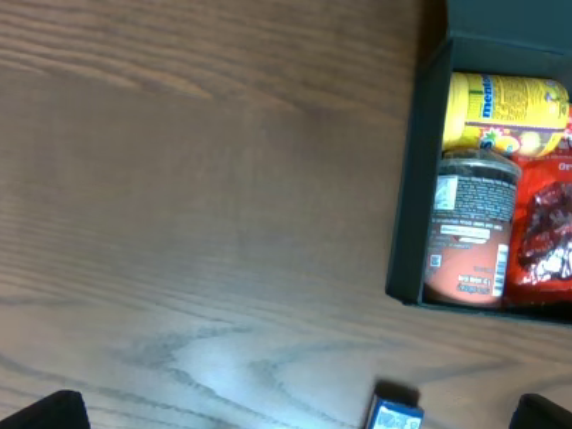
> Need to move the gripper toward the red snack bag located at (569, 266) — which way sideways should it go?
right
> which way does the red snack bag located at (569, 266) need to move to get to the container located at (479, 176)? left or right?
left
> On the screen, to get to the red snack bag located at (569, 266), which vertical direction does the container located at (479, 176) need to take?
down
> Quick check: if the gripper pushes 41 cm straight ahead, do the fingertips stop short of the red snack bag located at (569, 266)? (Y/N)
N
